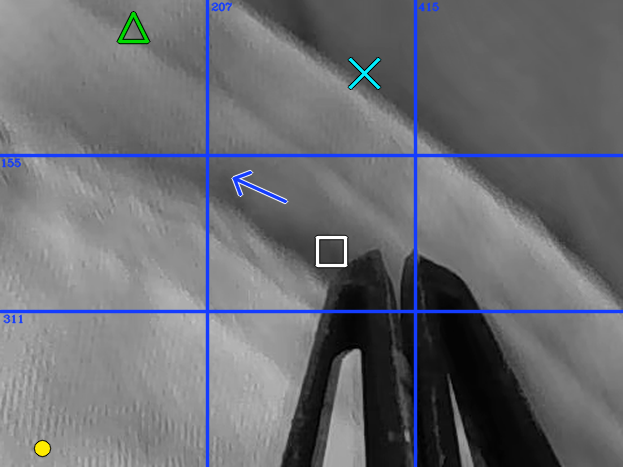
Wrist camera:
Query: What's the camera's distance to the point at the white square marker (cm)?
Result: 15.0cm
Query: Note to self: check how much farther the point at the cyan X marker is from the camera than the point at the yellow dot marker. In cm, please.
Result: 2.3cm
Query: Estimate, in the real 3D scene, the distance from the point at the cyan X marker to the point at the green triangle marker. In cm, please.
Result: 4.4cm
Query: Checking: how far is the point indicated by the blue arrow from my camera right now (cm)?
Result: 15.2cm
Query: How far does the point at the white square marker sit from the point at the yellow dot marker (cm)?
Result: 6.0cm
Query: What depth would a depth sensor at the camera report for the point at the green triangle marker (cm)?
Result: 15.4cm
